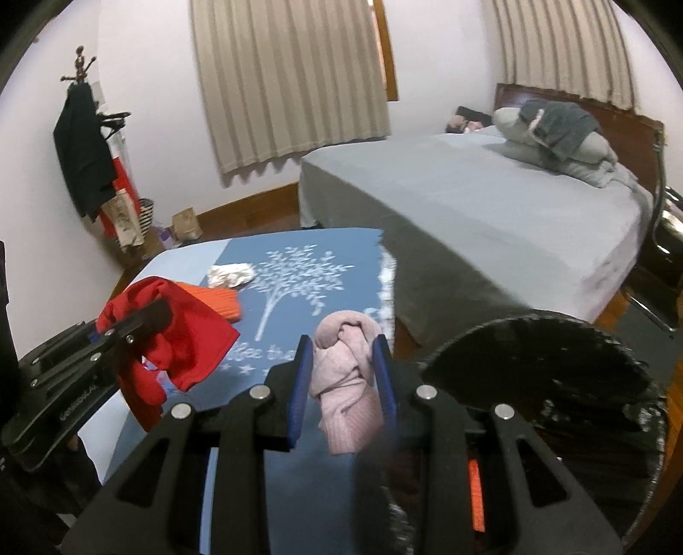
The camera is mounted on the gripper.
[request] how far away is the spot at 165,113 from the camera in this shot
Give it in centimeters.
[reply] 139 centimeters
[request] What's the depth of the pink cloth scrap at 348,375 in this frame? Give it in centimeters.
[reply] 11 centimeters
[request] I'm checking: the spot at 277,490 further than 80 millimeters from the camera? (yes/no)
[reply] yes
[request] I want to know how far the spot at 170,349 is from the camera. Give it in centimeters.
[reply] 14 centimeters
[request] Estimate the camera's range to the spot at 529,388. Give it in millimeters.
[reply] 260 millimeters
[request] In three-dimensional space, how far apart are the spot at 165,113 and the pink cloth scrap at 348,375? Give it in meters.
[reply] 2.34 meters
